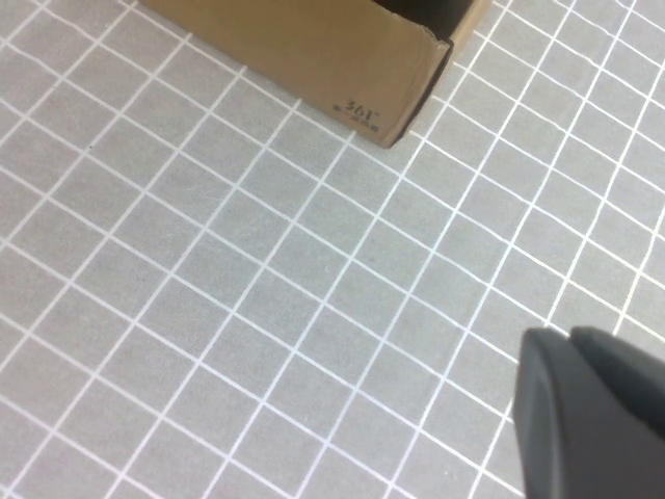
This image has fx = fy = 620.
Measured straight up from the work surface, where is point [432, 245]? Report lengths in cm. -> 0.0 cm
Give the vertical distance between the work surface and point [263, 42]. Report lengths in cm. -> 4.0 cm
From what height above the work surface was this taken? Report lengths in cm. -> 40.5 cm
